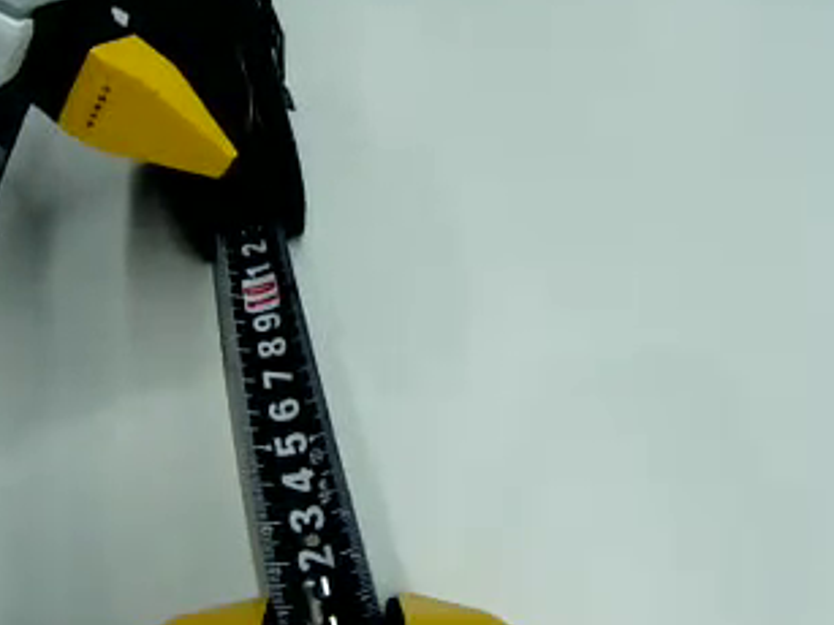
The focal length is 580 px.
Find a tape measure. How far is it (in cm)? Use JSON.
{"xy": [324, 601], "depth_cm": 11.4}
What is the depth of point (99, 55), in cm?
12.5
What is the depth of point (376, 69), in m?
0.26
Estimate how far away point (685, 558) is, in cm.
11.9
